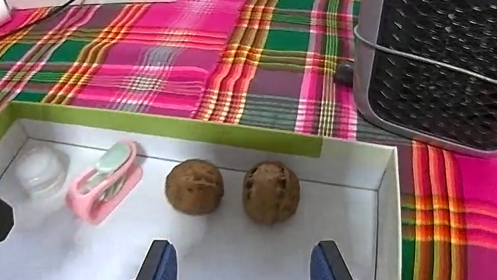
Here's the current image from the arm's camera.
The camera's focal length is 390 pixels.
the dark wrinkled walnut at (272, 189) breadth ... 2.7 cm.
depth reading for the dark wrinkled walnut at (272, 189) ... 17.8 cm.
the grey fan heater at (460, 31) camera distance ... 16.3 cm.
